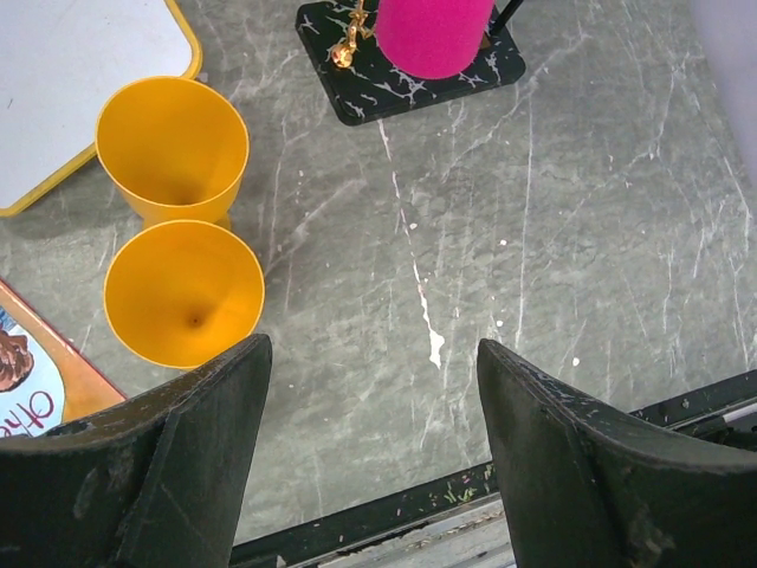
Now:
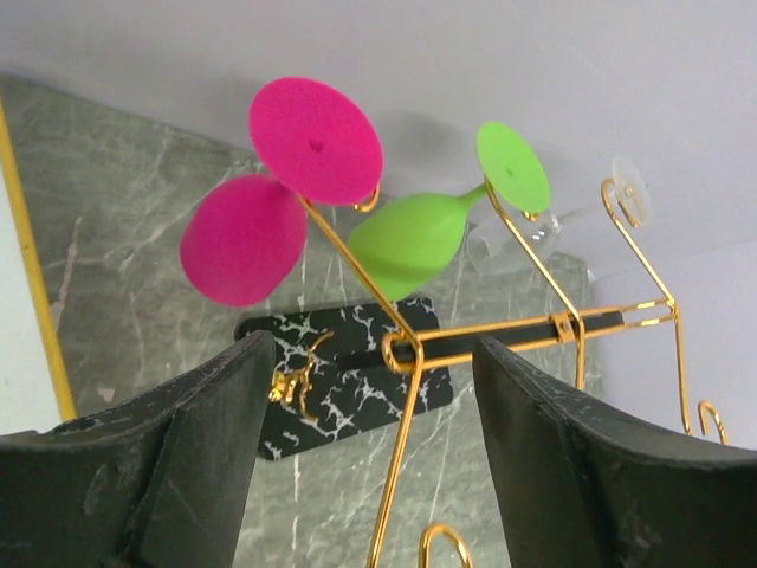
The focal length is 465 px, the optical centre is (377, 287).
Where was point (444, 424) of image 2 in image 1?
[523, 99]
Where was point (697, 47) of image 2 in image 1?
out of view
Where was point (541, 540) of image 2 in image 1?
on the gripper
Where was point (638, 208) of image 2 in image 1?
out of view
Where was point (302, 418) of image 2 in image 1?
[373, 83]
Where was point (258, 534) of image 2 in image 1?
[362, 184]
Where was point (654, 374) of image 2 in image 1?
out of view
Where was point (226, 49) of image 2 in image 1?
out of view
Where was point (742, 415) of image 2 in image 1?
out of view
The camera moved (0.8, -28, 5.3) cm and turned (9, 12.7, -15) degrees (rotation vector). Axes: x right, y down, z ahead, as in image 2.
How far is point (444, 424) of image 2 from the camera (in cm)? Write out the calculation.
Same point in image 1: (523, 99)
Lens distortion: small
Without the rotation = (523, 99) rotated by (-9, -12.7, 15) degrees = (443, 213)
Shift in y = 213 - 424 = -211 px
Pixels from centre = 213 - 287 = -74 px
Depth = (focal length * move down - pixels from centre * move ahead) / shift = (465 * (-28) - (-74) * 5.3) / (-211) = (-13020 - (-392.2)) / (-211) = -12627.8 / (-211) = 59.8 cm
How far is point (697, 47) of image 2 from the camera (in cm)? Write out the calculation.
Same point in image 1: out of view, so can't triangulate
Estimated depth: about 37.3 cm
